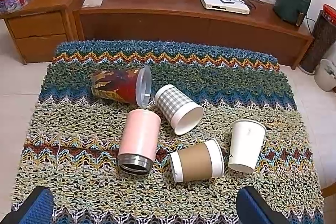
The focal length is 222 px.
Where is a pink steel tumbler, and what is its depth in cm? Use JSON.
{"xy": [139, 141], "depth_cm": 37.6}
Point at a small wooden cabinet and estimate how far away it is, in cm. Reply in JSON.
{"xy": [37, 28], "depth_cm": 121.3}
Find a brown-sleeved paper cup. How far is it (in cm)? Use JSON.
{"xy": [198, 159], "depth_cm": 35.8}
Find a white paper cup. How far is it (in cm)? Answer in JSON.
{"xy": [246, 145], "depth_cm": 37.5}
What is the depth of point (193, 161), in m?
0.359
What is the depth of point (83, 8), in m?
1.249
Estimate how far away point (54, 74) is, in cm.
53.1
